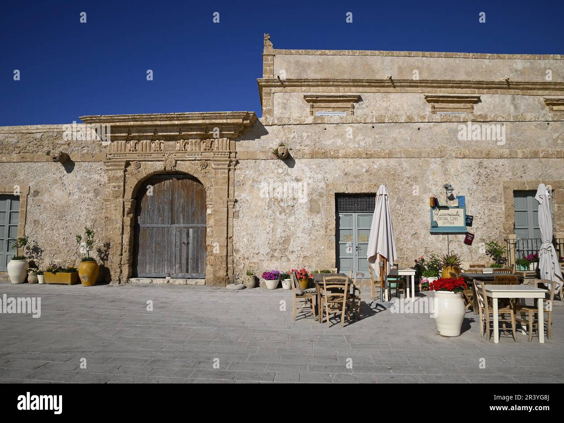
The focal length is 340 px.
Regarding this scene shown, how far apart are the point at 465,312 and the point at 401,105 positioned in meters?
6.19

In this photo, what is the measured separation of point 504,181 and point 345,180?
436 centimetres

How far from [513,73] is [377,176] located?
5.48 meters

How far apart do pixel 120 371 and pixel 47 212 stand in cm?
888

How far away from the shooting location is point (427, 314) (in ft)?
20.2

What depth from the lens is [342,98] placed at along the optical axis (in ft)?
32.6

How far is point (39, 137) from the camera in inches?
416

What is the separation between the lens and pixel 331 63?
10.4 metres

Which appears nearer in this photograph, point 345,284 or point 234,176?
point 345,284

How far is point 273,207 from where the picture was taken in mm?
9681

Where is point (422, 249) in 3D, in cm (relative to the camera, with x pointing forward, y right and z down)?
(935, 386, 104)

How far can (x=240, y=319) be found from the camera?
5804mm

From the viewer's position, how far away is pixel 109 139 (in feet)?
33.7

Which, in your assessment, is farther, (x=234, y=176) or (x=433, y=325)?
(x=234, y=176)

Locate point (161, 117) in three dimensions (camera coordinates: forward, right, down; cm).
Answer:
(982, -345, -270)

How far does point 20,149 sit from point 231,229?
714 cm

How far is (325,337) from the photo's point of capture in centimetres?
474

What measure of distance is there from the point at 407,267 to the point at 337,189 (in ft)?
9.37

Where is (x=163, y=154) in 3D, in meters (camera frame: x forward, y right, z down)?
(10.11, -3.50, -1.70)

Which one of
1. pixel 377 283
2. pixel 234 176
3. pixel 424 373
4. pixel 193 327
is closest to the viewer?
pixel 424 373

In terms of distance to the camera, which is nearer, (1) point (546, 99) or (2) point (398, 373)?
(2) point (398, 373)

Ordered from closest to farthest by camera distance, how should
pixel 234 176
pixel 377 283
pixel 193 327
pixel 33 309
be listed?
pixel 193 327 < pixel 33 309 < pixel 377 283 < pixel 234 176

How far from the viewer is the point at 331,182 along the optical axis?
9.65 metres
